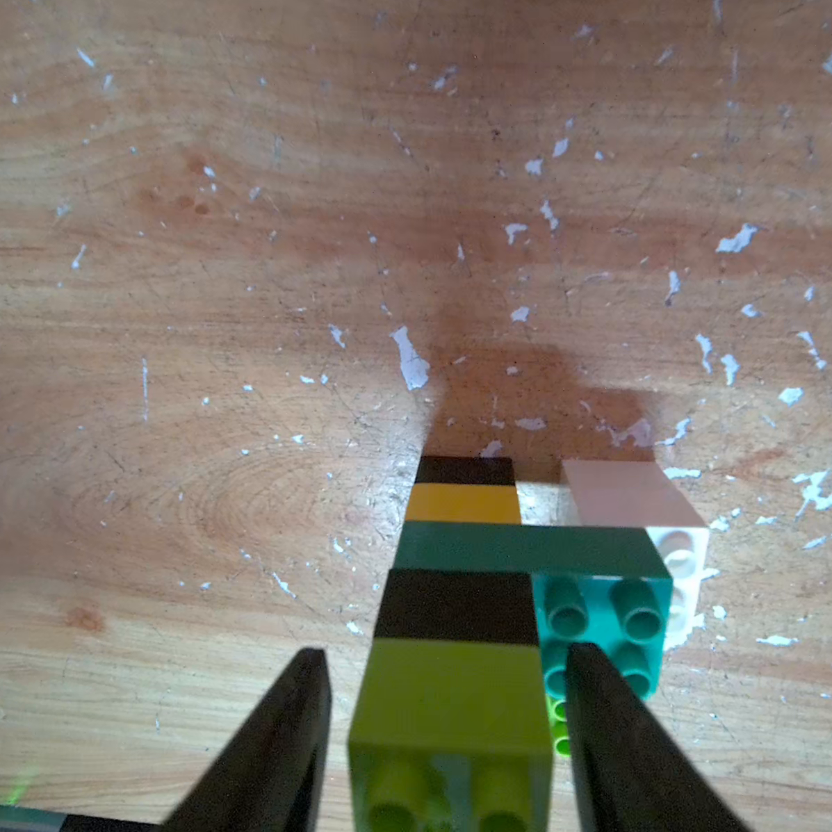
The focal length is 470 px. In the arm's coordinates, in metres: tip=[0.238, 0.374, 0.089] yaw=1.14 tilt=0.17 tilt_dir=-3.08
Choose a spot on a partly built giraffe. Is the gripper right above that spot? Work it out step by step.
Partly built giraffe: pixel (459, 612)
Spot straight below the gripper: (449, 671)
Gap right in the picture ~ 0.001 m
Gap up in the picture ~ 0.012 m
Picture right, in the arm's axes = (cos(yaw), sin(yaw)) = (cos(1.14), sin(1.14)) = (0.418, 0.909)
Picture up, in the arm's axes = (-sin(yaw), cos(yaw)) = (-0.909, 0.418)
Move = gap right * picture right + gap up * picture up = 0.001 * (0.418, 0.909) + 0.012 * (-0.909, 0.418) = (-0.010, 0.006) m
New position = tip + move = (0.238, 0.374) + (-0.010, 0.006) = (0.228, 0.380) m
Length of the move = sqrt((-0.010)**2 + 0.006**2) = 0.012 m
Lined up (within 0.02 m)? 0.012 < 0.02, so yes
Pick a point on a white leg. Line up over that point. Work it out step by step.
White leg: pixel (632, 495)
Spot straight below the gripper: (449, 671)
Gap right in the picture ~ 0.050 m
Gap up in the picture ~ 0.012 m
Picture right, in the arm's axes = (cos(yaw), sin(yaw)) = (cos(1.14), sin(1.14)) = (0.418, 0.909)
Picture up, in the arm's axes = (-sin(yaw), cos(yaw)) = (-0.909, 0.418)
Move = gap right * picture right + gap up * picture up = 0.050 * (0.418, 0.909) + 0.012 * (-0.909, 0.418) = (0.010, 0.050) m
New position = tip + move = (0.238, 0.374) + (0.010, 0.050) = (0.248, 0.424) m
Length of the move = sqrt(0.010**2 + 0.050**2) = 0.051 m
Lined up to begin with (within 0.02 m)? 0.051 >= 0.02, so no
